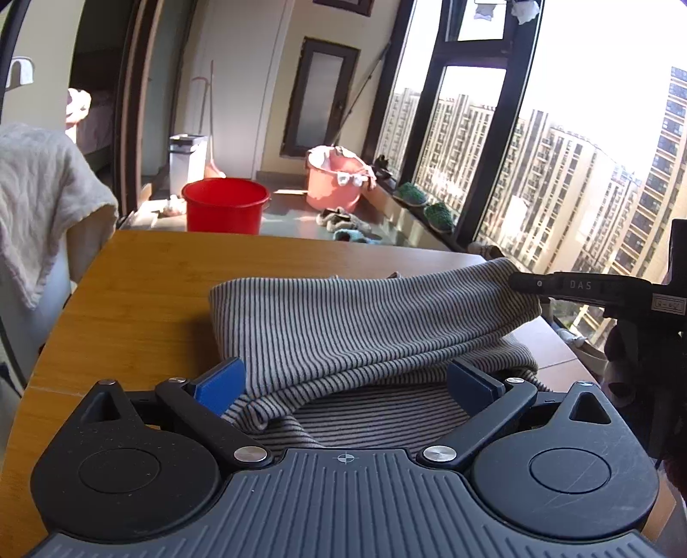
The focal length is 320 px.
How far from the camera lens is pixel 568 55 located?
2.616 ft

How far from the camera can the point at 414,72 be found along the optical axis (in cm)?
187.3

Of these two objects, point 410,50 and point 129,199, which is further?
point 410,50

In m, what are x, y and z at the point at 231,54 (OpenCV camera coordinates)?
(-0.797, -1.619, 1.738)

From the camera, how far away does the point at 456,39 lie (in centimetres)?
137.0

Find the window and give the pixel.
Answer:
(558,172)

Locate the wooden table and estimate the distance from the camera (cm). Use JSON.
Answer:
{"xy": [129, 292], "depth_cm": 26.8}

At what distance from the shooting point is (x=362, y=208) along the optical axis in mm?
2135

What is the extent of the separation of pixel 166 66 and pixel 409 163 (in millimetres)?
1818

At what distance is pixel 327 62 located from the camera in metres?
1.992

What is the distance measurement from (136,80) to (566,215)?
6.247 ft

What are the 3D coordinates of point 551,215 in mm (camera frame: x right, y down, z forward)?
(802, -265, 1039)

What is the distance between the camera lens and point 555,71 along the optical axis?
2.876 feet

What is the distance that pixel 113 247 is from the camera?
0.321 meters

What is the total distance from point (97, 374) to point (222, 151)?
2.307m

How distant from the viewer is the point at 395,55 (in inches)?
78.40

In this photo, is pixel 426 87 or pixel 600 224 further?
pixel 426 87

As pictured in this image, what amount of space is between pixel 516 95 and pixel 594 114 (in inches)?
14.45

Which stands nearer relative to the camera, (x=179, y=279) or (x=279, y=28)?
(x=179, y=279)
